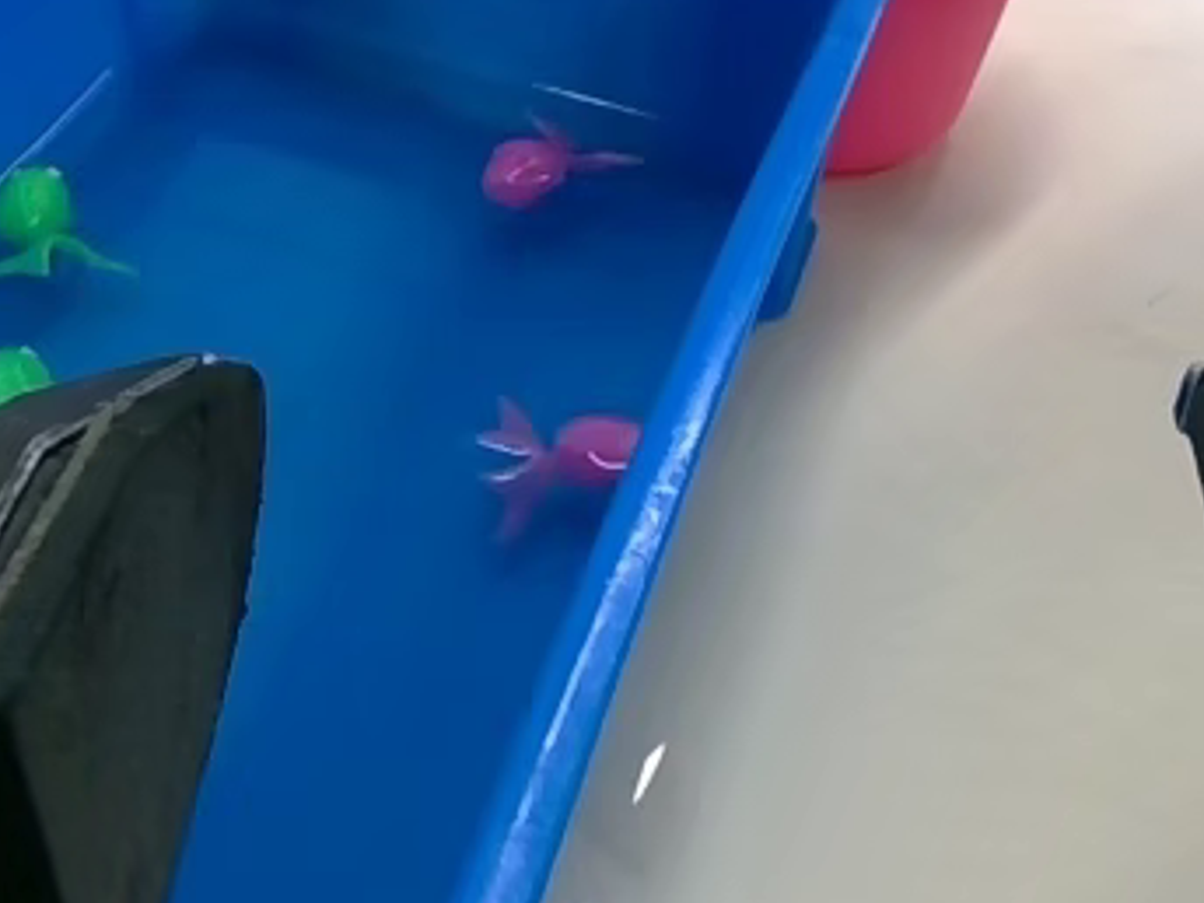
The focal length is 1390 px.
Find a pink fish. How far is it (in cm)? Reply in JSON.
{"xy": [593, 446], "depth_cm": 29.7}
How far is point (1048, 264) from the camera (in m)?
0.406
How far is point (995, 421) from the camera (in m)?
0.356
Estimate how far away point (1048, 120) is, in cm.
45.9
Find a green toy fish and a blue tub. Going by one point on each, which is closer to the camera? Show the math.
Green toy fish: pixel (33, 215), depth ≈ 31.6 cm
Blue tub: pixel (267, 22), depth ≈ 37.9 cm
Compare the depths: 31.6 < 37.9
Answer: green toy fish
